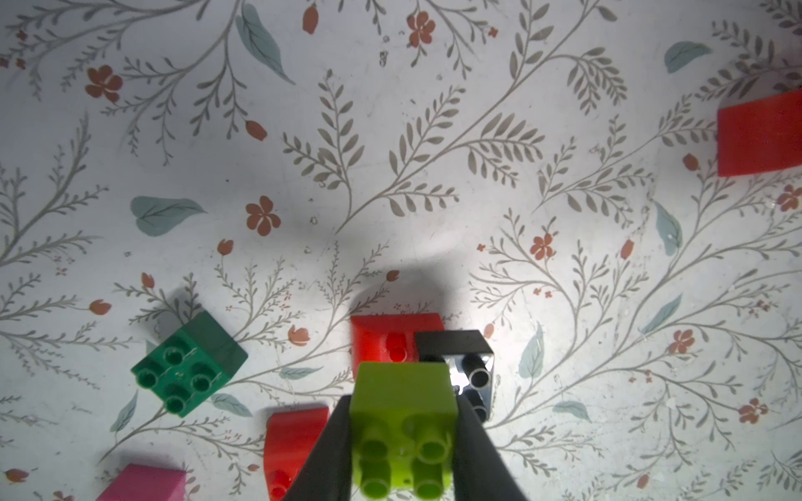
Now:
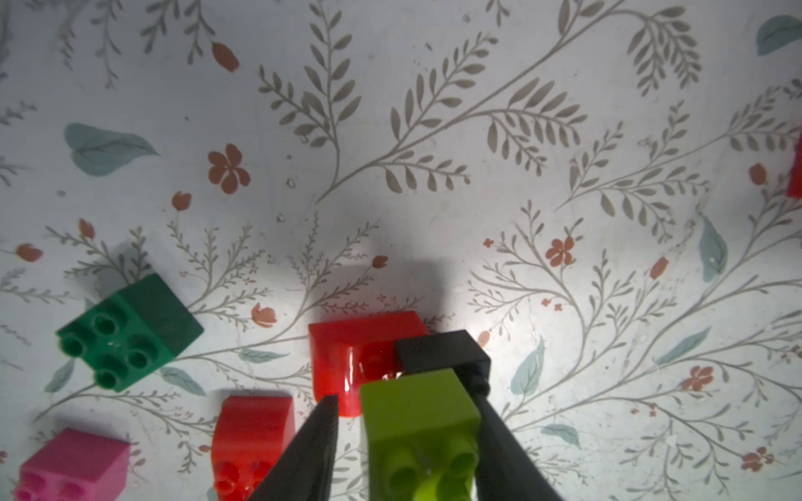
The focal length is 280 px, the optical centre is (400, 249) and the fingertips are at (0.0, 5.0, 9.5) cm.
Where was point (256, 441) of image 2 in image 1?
[302, 449]
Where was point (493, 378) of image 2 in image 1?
[501, 366]
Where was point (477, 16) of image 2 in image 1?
[447, 75]
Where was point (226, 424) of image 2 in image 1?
[274, 438]
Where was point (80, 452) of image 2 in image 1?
[141, 485]
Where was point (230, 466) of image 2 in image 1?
[281, 475]
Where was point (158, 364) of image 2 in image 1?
[215, 387]
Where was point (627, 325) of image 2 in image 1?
[610, 302]
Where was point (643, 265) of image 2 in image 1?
[613, 248]
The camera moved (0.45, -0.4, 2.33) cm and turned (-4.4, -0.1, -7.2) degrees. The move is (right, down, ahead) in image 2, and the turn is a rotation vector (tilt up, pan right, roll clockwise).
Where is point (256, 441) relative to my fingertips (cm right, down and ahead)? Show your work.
Same point in image 1: (302, 449)
Lens distortion: small
With the camera's turn undone = (302, 449) rotated by (4.4, 0.1, 7.2) degrees = (285, 405)
Shift in y = 405 - 441 = -36 px
Pixels from centre = 405 - 249 = 156 px
Depth = (focal length · move down - pixels from centre · move ahead) / shift = (280 · (-0.4) - 156 · 2.33) / (-36) = (-112 - 363.48) / (-36) = -475.48 / (-36) = 13.2 cm
Right of the camera ≈ -6.8 cm
Down from the camera ≈ 8.5 cm
Offset = (right, down, depth) - fingertips = (-6.8, 8.5, 13.2) - (0.0, 5.0, 9.5) = (-6.8, 3.5, 3.7) cm
Would the fingertips close on that exact spot? no
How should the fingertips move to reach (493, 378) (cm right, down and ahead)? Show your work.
Same point in image 1: (501, 366)
Lens distortion: small
With the camera's turn undone = (501, 366) rotated by (4.4, 0.1, 7.2) degrees = (485, 353)
Shift in y = 353 - 378 = -25 px
Pixels from centre = 353 - 249 = 104 px
Depth = (focal length · move down - pixels from centre · move ahead) / shift = (280 · (-0.4) - 104 · 2.33) / (-25) = (-112 - 242.32) / (-25) = -354.32 / (-25) = 14.2 cm
Right of the camera ≈ 4.7 cm
Down from the camera ≈ 6.1 cm
Offset = (right, down, depth) - fingertips = (4.7, 6.1, 14.2) - (0.0, 5.0, 9.5) = (4.7, 1.1, 4.7) cm
Would the fingertips close on that exact spot? no
